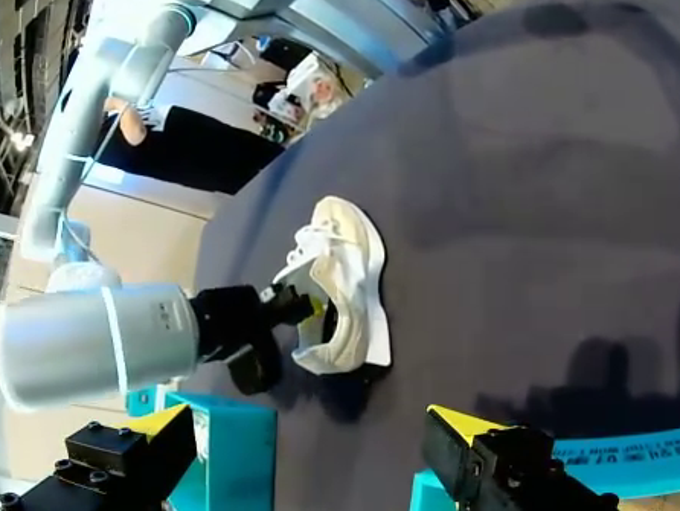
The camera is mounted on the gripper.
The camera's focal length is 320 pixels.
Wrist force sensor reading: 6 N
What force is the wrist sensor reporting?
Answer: 6 N
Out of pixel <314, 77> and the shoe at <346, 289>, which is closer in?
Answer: the shoe at <346, 289>
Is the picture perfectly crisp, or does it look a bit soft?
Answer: It looks a bit soft, with fine details smeared.
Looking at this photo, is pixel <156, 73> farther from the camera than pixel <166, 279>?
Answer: no
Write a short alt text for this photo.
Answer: A robot arm's black gripper holds a pale sneaker over a dark grey surface, seen from a camera with yellow-tipped jaws in view.
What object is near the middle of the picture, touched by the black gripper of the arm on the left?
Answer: It is a white and cream lace-up sneaker.
